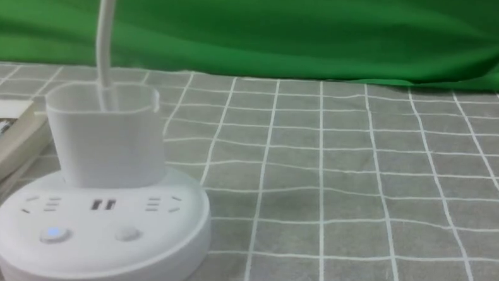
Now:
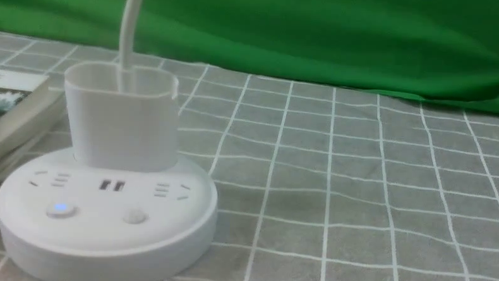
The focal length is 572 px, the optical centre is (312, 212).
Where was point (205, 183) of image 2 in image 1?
[196, 193]
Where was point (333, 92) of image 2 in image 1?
[320, 86]
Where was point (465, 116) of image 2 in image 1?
[454, 96]
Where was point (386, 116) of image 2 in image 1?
[374, 105]
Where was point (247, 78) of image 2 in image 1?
[233, 81]
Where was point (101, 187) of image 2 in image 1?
[92, 207]
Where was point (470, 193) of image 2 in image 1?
[464, 174]
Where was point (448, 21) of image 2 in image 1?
[428, 3]
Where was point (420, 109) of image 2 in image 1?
[409, 95]
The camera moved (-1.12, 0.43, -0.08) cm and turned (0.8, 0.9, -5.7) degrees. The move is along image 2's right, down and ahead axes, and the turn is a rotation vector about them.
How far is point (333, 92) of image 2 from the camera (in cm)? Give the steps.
Same point in image 1: (320, 86)
Lens distortion: small
With the camera's turn undone = (320, 86) rotated by (-0.8, -0.9, 5.7) degrees = (323, 95)
Shift in x = 323 - 333 = -10 px
Pixels from centre = 323 - 312 = 11 px
Depth = (focal length * move right - pixels from centre * move ahead) / shift = (572 * (-1.12) - 11 * (-0.08)) / (-10) = (-640.64 - (-0.88)) / (-10) = -639.76 / (-10) = 64.0 cm
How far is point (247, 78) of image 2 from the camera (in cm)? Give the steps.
Same point in image 1: (233, 81)
Lens distortion: small
With the camera's turn undone = (233, 81) rotated by (-0.8, -0.9, 5.7) degrees = (237, 81)
Shift in x = 237 - 247 = -10 px
Pixels from centre = 237 - 312 = -75 px
Depth = (focal length * move right - pixels from centre * move ahead) / shift = (572 * (-1.12) - (-75) * (-0.08)) / (-10) = (-640.64 - 6) / (-10) = -646.64 / (-10) = 64.7 cm
